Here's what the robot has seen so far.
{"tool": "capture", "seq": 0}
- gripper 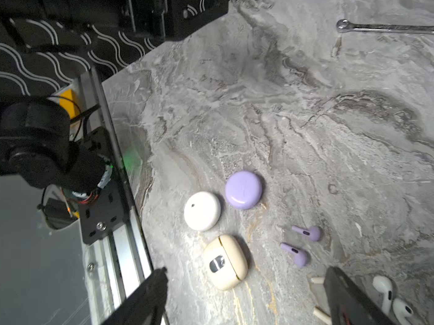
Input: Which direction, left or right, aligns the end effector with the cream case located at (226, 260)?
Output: Left.
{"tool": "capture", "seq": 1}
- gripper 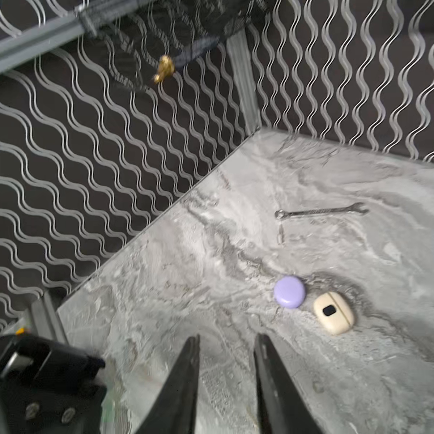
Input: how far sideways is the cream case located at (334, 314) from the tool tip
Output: Right: 0.156 m.
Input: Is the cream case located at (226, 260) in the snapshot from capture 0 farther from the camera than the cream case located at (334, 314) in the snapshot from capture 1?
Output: No.
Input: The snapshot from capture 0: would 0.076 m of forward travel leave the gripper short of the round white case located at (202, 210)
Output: Yes.
